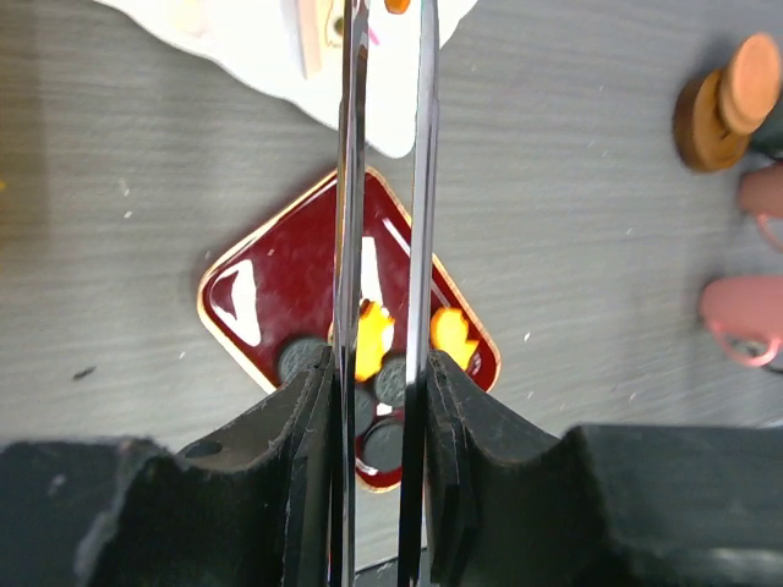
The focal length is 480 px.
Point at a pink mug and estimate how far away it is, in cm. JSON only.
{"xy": [738, 306], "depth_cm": 55.0}
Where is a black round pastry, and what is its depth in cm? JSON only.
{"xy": [382, 451], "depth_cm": 40.3}
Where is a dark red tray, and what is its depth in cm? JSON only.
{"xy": [264, 294], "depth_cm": 35.8}
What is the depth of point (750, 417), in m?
0.681
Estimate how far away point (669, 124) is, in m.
0.534
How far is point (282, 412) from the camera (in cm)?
8.8
